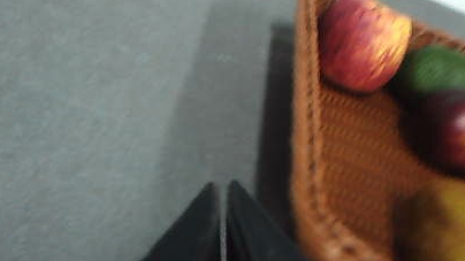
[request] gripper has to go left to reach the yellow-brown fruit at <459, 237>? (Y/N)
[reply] N.
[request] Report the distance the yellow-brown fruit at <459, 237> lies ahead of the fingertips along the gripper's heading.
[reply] 0.113 m.
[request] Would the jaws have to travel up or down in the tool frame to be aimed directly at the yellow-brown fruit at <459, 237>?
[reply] Down.
